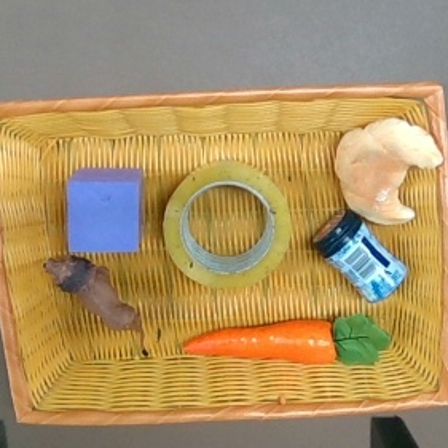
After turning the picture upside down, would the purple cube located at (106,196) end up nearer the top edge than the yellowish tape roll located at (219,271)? no
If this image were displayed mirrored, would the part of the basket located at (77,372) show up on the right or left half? right
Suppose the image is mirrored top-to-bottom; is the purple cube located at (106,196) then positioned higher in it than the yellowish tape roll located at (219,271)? no
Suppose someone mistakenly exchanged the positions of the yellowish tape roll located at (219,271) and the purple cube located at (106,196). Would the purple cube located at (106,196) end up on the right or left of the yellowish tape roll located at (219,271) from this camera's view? right
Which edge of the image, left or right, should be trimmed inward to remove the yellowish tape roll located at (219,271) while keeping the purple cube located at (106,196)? right
